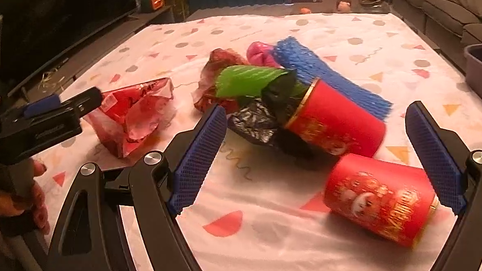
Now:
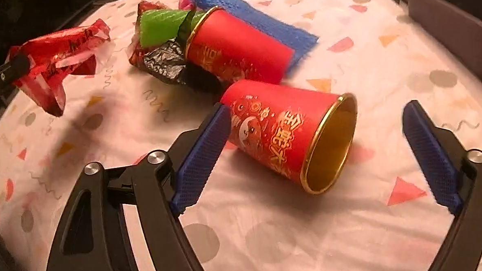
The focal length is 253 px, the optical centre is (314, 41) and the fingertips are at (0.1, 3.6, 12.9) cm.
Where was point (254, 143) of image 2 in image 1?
[370, 215]
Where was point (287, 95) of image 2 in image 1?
[391, 171]
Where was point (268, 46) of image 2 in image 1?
[365, 120]
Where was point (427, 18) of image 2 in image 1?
out of view
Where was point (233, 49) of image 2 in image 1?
[338, 124]
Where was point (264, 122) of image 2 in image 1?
[383, 198]
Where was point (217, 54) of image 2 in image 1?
[323, 128]
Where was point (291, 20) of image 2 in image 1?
[362, 82]
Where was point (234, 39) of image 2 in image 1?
[338, 114]
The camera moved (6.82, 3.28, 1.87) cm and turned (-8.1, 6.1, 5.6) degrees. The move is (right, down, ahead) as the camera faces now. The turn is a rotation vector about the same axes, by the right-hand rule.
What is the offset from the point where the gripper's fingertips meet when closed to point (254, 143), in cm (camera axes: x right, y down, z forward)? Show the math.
Match in image 1: (370, 215)
Lens distortion: too large to triangulate
Depth by eye ≈ 13.9 cm
Right of the camera ≈ -3.6 cm
Down from the camera ≈ 6.1 cm
Offset = (right, down, depth) - fingertips = (-3.6, 6.1, 13.9) - (0.1, 3.6, 12.9) = (-3.7, 2.5, 1.0) cm
Between the fingers? no
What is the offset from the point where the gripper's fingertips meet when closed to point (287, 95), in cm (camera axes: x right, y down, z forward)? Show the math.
Match in image 1: (391, 171)
Lens distortion: too large to triangulate
Depth by eye ≈ 15.5 cm
Right of the camera = (x - centre x) · depth / focal length = (287 - 314) · 15.5 / 253 = -1.7 cm
Down from the camera = (y - centre y) · depth / focal length = (95 - 41) · 15.5 / 253 = 3.3 cm
Offset = (right, down, depth) - fingertips = (-1.7, 3.3, 15.5) - (0.1, 3.6, 12.9) = (-1.8, -0.3, 2.6) cm
Between the fingers? no
